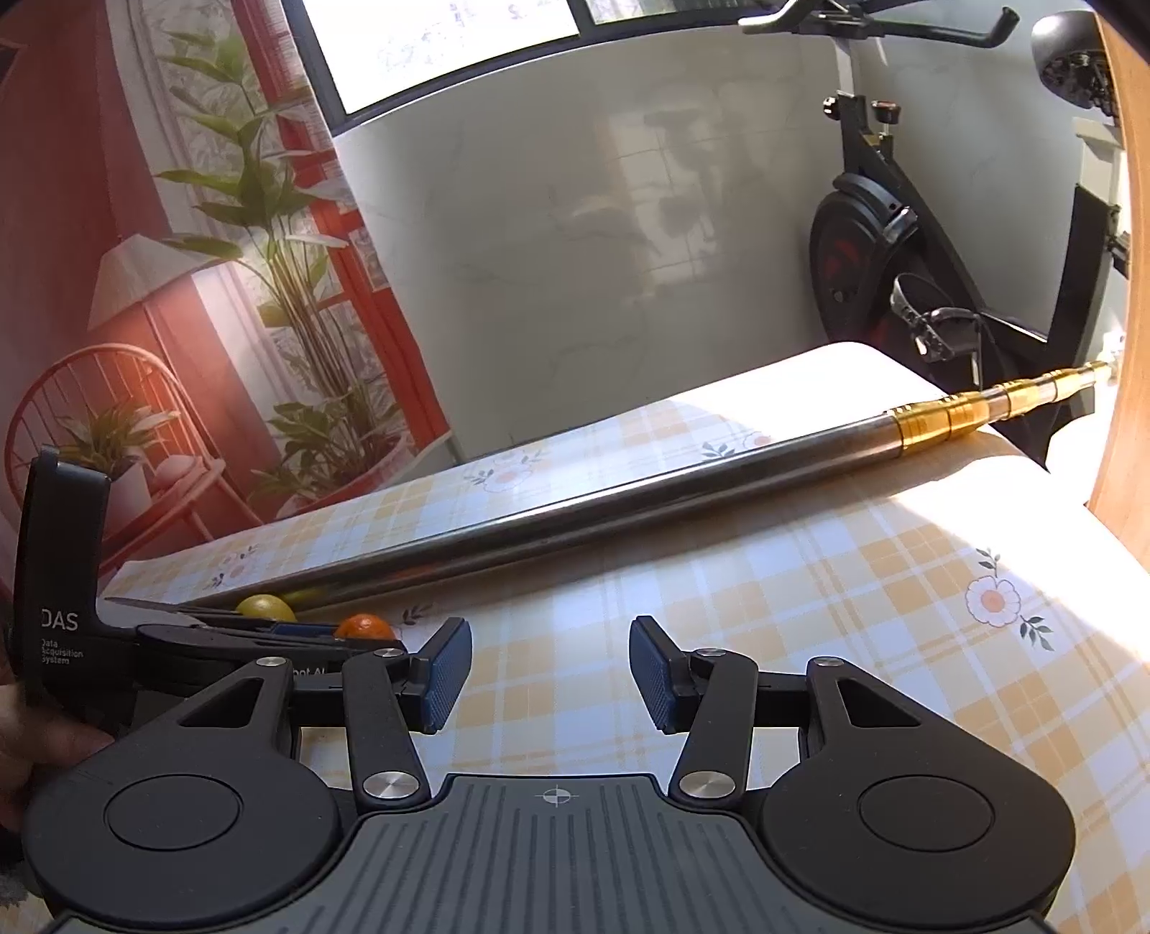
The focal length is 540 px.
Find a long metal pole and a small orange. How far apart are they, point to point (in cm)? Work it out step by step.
Long metal pole: pixel (696, 488), depth ≈ 29.1 cm
Small orange: pixel (365, 623), depth ≈ 27.0 cm
Difference in the image plane ≈ 19.4 cm
Depth difference = 29.1 - 27.0 = 2.1 cm
Total distance = sqrt(difference in the image plane^2 + depth difference^2) = sqrt(19.4^2 + 2.1^2) = 19.5 cm
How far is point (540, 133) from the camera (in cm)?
105.4
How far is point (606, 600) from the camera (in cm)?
27.4
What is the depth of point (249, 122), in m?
0.734
